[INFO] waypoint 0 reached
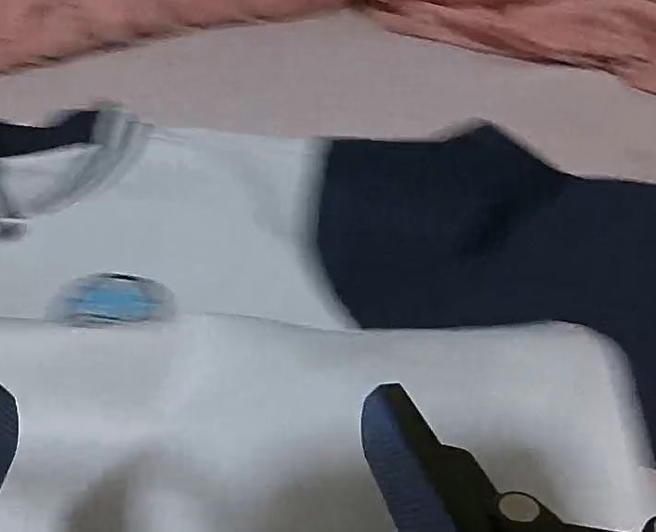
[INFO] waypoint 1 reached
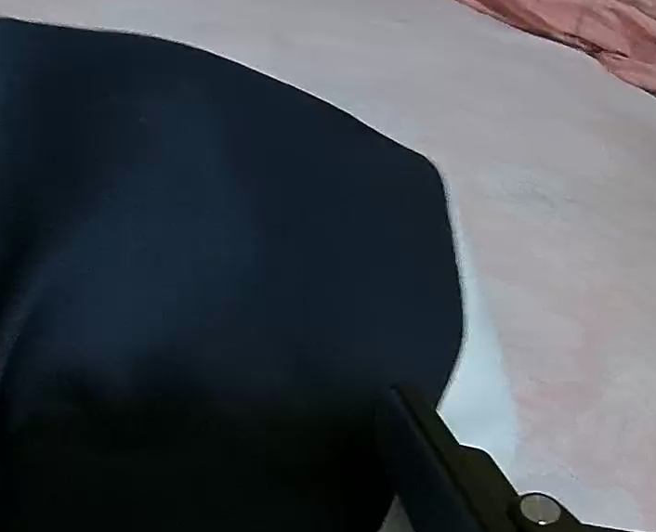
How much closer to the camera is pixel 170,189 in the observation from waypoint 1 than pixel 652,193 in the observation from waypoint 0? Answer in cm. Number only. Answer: 21.0
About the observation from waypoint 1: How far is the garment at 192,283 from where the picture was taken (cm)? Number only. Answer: 11.3
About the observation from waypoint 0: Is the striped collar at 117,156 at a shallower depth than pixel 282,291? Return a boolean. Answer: False
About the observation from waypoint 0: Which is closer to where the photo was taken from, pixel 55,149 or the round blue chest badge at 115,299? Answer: round blue chest badge at 115,299
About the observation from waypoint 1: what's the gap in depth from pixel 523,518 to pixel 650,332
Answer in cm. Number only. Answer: 17.5
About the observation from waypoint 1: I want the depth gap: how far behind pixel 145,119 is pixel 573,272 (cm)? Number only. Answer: 14.5
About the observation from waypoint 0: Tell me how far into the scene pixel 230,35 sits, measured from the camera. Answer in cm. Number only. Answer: 72.0
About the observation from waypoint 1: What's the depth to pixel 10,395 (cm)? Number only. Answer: 9.3
